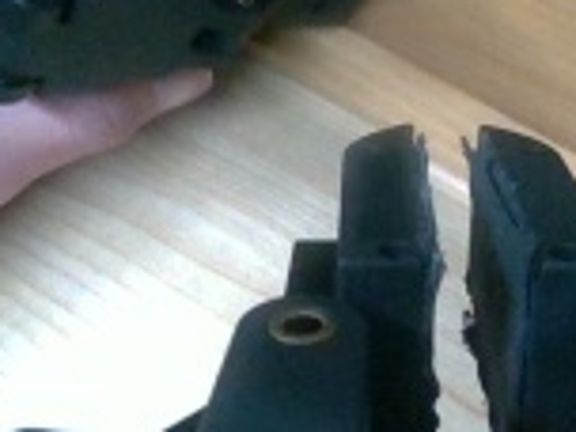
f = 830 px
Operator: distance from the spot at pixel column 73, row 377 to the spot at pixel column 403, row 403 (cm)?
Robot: 16.9
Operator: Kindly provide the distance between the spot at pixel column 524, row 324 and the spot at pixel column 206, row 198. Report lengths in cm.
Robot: 17.8
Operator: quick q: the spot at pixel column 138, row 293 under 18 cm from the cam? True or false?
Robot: false
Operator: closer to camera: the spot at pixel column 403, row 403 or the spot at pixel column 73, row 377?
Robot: spot at pixel column 403, row 403
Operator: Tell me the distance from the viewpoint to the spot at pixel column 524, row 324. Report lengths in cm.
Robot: 7.8
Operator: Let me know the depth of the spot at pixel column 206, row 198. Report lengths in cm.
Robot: 24.9
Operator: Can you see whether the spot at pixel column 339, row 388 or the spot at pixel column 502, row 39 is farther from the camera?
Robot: spot at pixel column 502, row 39
